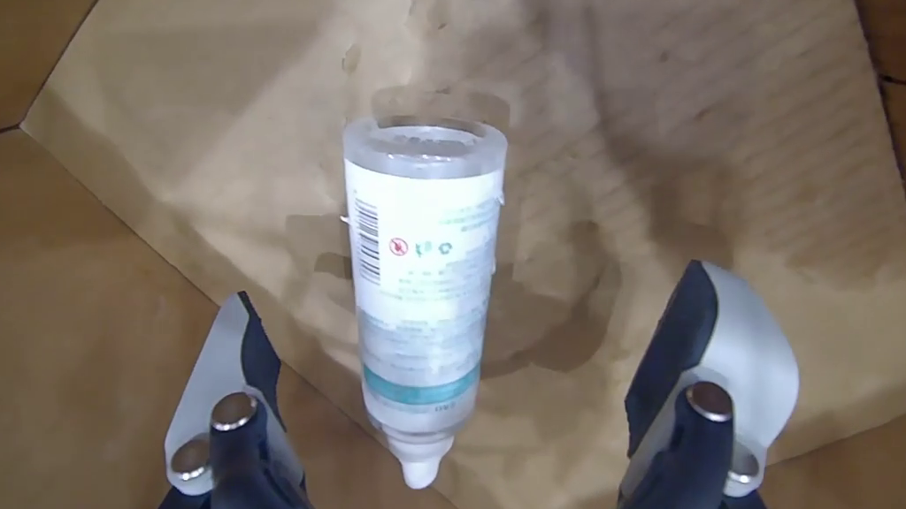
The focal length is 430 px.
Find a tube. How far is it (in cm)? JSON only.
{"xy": [422, 279], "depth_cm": 10.5}
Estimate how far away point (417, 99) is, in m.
0.119
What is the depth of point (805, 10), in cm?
10.0
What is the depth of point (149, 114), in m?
0.127
